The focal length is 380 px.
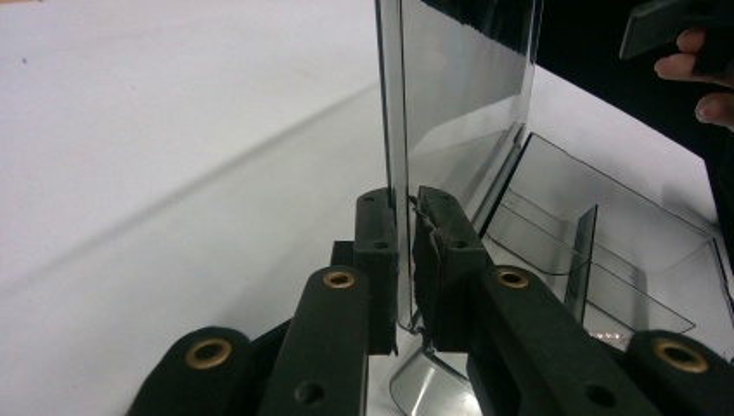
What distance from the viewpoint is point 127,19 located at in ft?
0.88

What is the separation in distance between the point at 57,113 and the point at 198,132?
0.07 metres

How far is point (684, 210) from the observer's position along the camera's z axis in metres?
0.34

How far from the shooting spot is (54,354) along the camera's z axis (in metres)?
0.12

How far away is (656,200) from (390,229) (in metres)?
0.35

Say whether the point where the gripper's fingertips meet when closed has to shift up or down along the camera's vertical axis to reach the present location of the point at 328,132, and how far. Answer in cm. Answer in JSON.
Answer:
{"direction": "up", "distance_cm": 5.8}

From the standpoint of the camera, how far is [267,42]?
0.31 m

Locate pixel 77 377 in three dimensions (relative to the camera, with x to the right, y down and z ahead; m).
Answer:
(-0.095, 0.055, 0.122)

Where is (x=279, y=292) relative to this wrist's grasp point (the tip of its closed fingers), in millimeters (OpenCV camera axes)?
(-48, 29, 50)

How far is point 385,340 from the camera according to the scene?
3.29 inches

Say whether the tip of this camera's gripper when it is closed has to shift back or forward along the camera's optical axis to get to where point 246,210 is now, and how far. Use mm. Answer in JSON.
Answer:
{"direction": "forward", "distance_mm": 74}

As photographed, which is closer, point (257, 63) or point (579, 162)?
point (579, 162)

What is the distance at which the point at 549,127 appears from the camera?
1.195 feet

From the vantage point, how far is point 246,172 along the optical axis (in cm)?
20.5

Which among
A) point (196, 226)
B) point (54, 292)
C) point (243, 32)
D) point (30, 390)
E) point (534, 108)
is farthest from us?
point (534, 108)

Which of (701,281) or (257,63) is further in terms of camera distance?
(257,63)

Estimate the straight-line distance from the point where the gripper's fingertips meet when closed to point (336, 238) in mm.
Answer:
84

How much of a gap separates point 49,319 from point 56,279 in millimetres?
16

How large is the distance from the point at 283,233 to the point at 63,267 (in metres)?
0.09

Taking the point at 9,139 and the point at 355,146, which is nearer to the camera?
the point at 9,139

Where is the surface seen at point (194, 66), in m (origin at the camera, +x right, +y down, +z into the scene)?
(-0.118, -0.097, 0.256)

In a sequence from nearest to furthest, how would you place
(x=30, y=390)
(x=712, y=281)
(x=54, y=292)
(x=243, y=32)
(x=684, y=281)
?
(x=30, y=390) < (x=54, y=292) < (x=712, y=281) < (x=684, y=281) < (x=243, y=32)

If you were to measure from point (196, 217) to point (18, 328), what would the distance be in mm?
72

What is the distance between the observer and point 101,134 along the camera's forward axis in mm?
192

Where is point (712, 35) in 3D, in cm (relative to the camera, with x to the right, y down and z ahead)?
(19.4, -9.7, 21.1)

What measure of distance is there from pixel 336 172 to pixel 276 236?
0.205ft

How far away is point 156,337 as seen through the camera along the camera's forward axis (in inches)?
5.38
